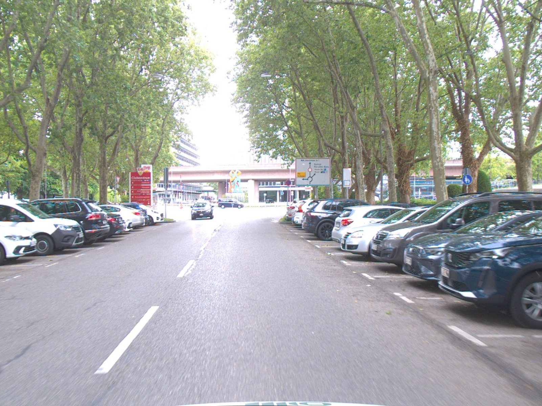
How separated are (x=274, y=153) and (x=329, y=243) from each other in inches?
1383

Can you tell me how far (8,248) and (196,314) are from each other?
8.95 m

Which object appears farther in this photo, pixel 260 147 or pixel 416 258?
pixel 260 147

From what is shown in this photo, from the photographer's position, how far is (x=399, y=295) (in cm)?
925

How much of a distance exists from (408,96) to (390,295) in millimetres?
47725

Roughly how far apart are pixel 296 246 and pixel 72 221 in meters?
7.46

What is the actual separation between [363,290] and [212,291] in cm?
266

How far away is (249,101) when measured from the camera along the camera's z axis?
41.7 m

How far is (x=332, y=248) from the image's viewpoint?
17986 millimetres

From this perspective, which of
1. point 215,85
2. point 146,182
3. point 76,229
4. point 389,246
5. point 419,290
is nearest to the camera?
point 419,290

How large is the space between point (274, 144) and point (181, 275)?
45.8m

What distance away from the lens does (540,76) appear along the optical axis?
31.5 meters

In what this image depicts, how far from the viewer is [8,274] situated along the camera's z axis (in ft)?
40.0

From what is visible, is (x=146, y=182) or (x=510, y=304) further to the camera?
(x=146, y=182)

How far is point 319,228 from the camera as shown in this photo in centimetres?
2232

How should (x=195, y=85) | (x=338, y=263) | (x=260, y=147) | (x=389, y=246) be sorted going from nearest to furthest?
(x=389, y=246)
(x=338, y=263)
(x=260, y=147)
(x=195, y=85)

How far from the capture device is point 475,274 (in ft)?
23.9

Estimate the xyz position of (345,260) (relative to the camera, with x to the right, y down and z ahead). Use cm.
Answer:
(197, 144, 1457)

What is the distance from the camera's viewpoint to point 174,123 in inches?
2167

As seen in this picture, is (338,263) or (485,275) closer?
(485,275)

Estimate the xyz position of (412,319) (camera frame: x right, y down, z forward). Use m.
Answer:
(1.89, 1.48, 7.36)

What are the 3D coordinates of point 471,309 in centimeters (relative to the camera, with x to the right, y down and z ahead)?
(297, 150, 819)

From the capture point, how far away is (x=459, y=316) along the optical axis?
760 cm
